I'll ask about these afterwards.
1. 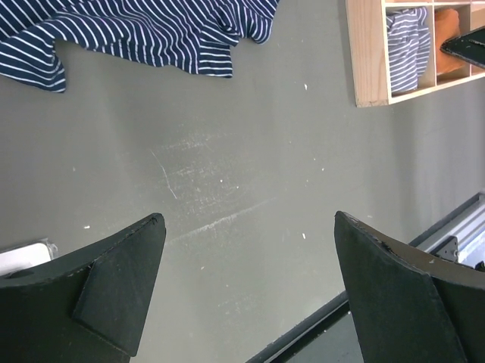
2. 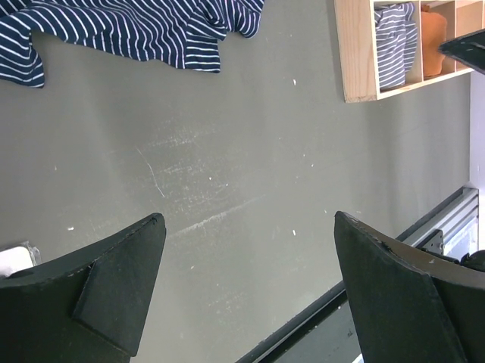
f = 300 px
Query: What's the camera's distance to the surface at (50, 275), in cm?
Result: 7.3 centimetres, roughly.
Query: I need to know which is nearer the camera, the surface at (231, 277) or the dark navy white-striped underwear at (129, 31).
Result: Looks like the dark navy white-striped underwear at (129, 31).
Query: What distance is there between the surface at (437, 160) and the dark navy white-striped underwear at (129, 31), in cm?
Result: Just about 60.2 centimetres.
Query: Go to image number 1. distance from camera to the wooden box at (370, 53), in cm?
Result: That's 36.6 centimetres.
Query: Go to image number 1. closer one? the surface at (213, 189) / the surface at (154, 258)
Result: The surface at (154, 258) sits closer.
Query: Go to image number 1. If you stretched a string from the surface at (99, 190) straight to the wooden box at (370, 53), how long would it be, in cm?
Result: About 34.6 centimetres.
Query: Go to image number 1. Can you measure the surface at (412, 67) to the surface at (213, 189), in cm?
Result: Around 29.9 centimetres.
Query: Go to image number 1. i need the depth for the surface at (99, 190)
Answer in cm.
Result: That's 24.7 centimetres.
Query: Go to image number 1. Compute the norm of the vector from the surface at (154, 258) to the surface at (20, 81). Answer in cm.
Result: Close to 17.9 centimetres.
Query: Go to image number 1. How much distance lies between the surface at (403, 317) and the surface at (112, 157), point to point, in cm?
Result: roughly 23.7 centimetres
